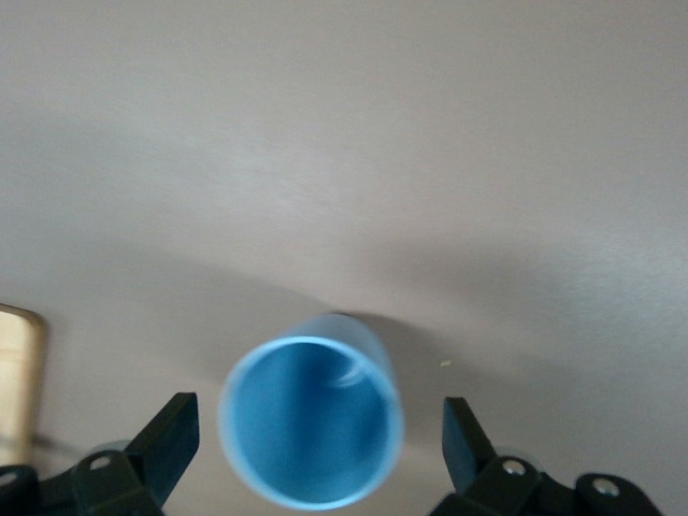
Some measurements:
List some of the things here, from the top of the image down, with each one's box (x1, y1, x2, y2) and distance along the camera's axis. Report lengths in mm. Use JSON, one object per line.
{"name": "wooden board", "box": [0, 304, 45, 465], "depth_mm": 295}
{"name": "blue plastic cup", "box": [218, 314, 403, 510], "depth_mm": 251}

